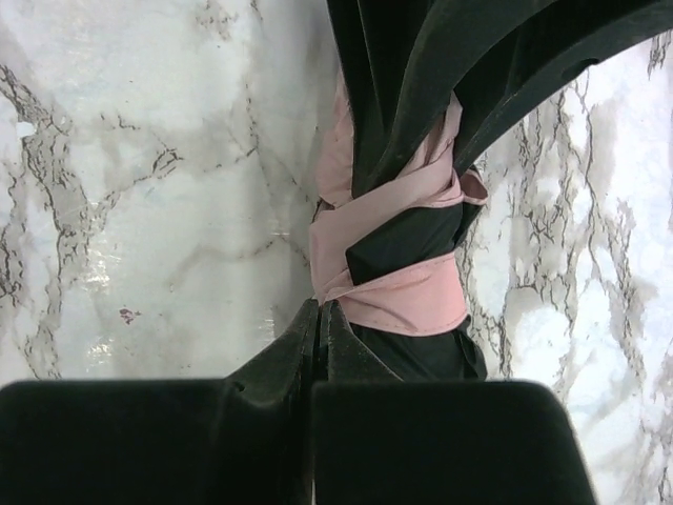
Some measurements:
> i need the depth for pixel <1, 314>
Around 6.5 inches.
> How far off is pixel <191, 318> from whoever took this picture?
I'd estimate 7.4 inches.
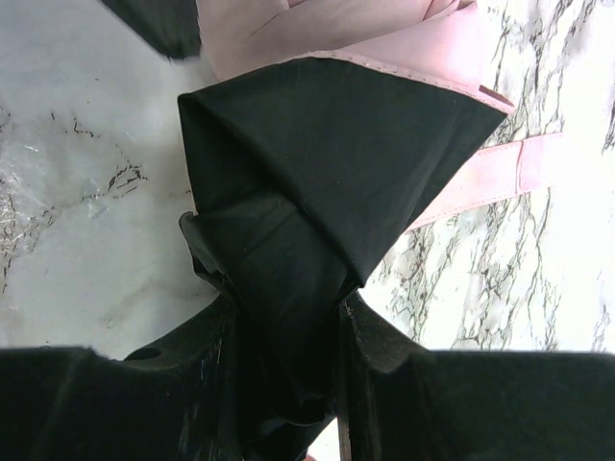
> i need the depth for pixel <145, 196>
Around 5.3 inches.
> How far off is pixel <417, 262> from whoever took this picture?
I'd estimate 7.5 inches.
